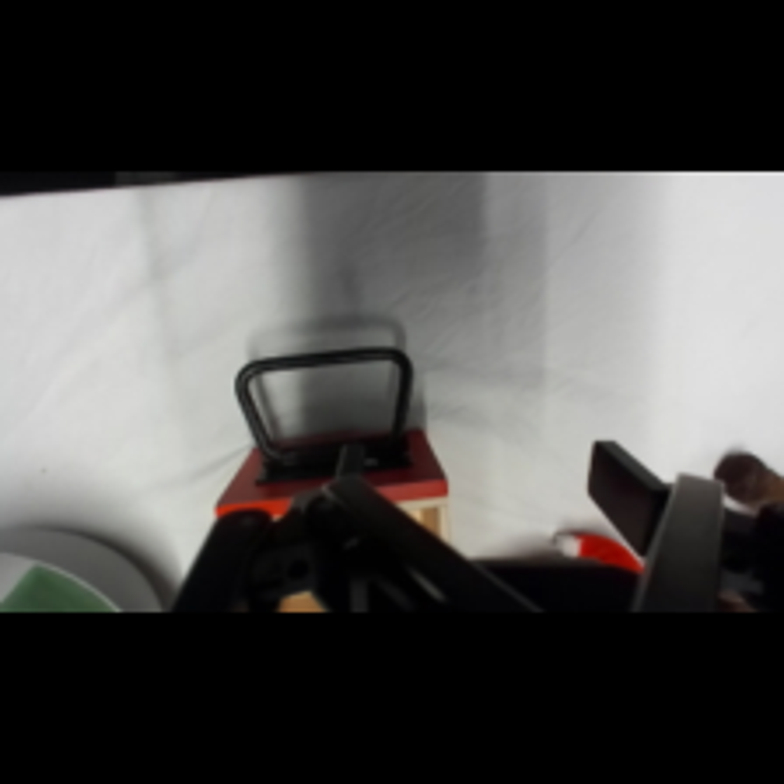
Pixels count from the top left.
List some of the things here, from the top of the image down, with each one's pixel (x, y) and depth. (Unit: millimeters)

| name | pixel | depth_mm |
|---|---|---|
| brown object | [747, 481] | 306 |
| red object | [603, 551] | 305 |

